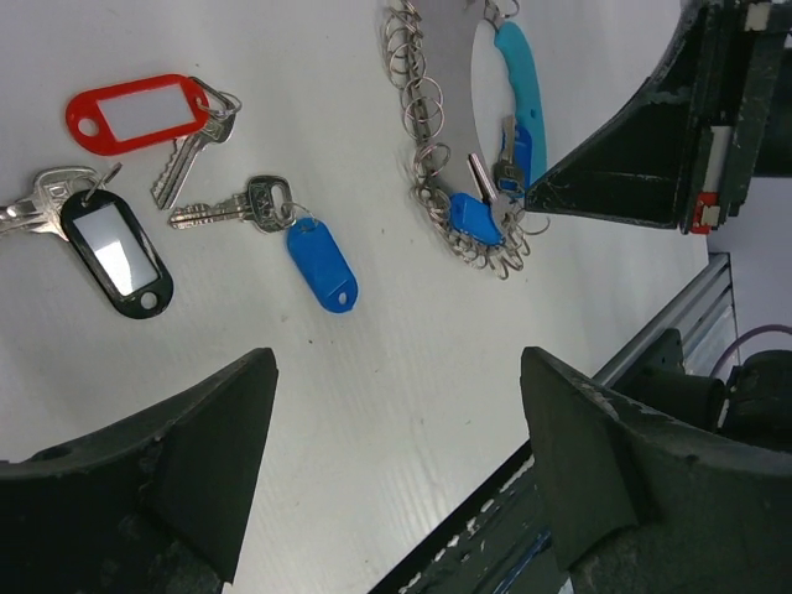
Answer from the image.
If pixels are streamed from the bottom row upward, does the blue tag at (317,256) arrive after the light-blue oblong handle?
no
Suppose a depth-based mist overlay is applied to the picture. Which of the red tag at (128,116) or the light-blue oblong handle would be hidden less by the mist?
the red tag
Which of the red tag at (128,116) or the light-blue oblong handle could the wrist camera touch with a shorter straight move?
the red tag
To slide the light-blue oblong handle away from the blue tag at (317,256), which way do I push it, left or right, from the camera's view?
right
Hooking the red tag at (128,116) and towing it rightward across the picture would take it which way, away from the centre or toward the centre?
toward the centre
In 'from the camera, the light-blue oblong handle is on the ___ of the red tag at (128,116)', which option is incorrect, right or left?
left
